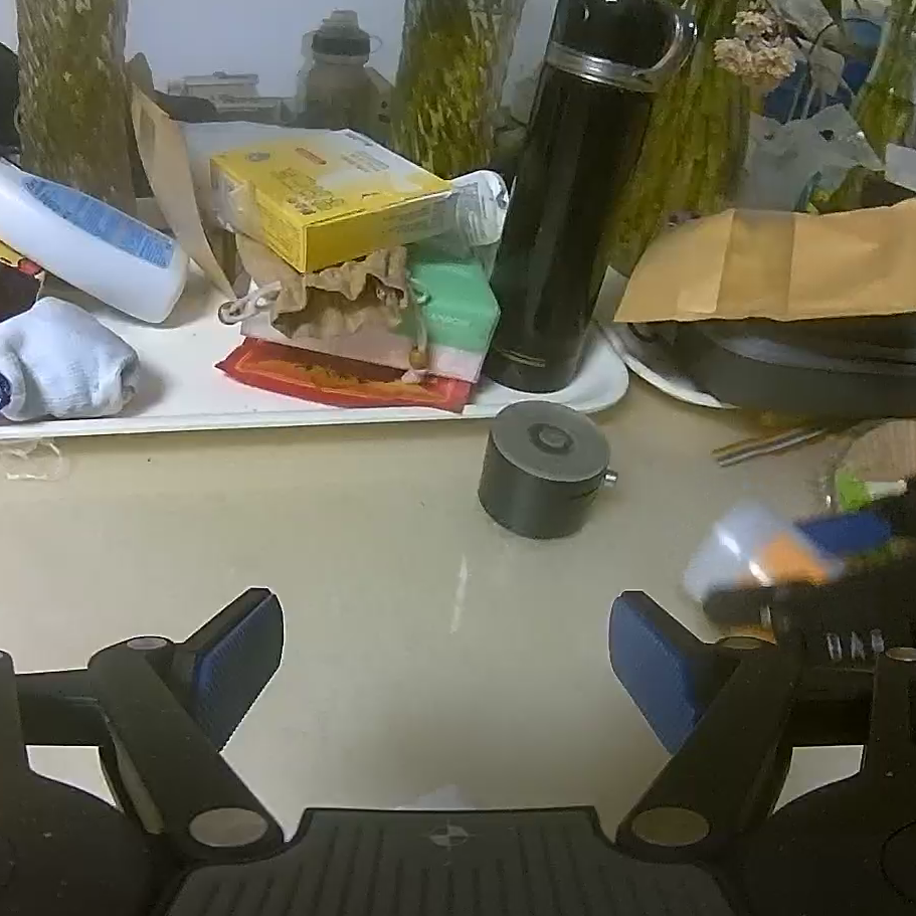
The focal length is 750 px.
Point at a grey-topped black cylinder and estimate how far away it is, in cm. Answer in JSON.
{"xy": [545, 466], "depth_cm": 33.7}
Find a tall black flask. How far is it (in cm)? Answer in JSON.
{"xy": [617, 43], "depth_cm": 32.4}
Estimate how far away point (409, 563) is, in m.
0.328
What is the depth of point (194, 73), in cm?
88.1
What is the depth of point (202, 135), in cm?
44.2
